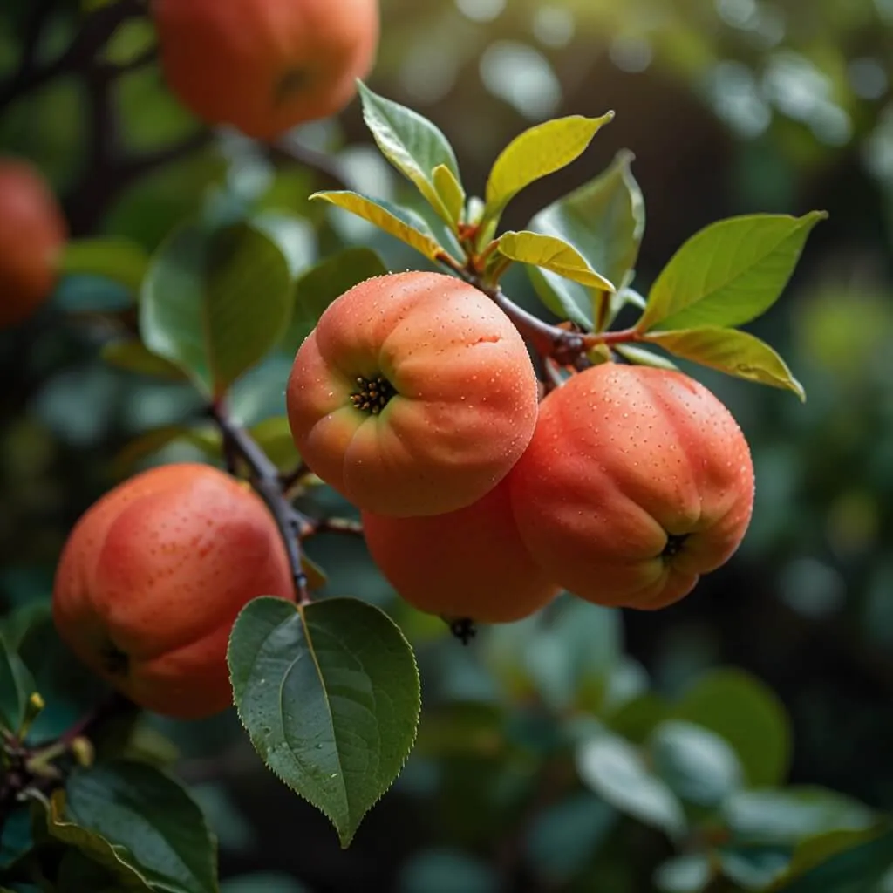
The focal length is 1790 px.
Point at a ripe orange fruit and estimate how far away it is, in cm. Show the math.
Position in the image: (167, 584)
Edge pixels: (124, 693), (214, 468)
Size in the image = sqrt((214 - 124)^2 + (693 - 468)^2) = 242 px
True size ≈ 6.7 cm
Depth = focal length * true size / size in the image = 1790 * 6.7 / 242 = 49.6 cm
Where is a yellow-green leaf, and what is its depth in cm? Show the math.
Position in the image: (728, 271)
Edge pixels: (638, 323), (826, 214)
Size in the image = sqrt((826 - 638)^2 + (323 - 214)^2) = 217 px
True size ≈ 6.1 cm
Depth = focal length * true size / size in the image = 1790 * 6.1 / 217 = 50.3 cm
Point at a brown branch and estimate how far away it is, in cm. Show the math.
Position in the image: (269, 494)
Edge pixels: (219, 403), (310, 601)
Size in the image = sqrt((310 - 219)^2 + (601 - 403)^2) = 218 px
True size ≈ 6.5 cm
Depth = focal length * true size / size in the image = 1790 * 6.5 / 218 = 53.4 cm
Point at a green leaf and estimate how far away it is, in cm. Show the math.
Position in the image: (327, 699)
Edge pixels: (281, 599), (370, 807)
Size in the image = sqrt((370 - 281)^2 + (807 - 599)^2) = 226 px
True size ≈ 6.0 cm
Depth = focal length * true size / size in the image = 1790 * 6.0 / 226 = 47.5 cm
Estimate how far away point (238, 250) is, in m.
0.597
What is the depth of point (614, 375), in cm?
46.6
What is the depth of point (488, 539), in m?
0.474
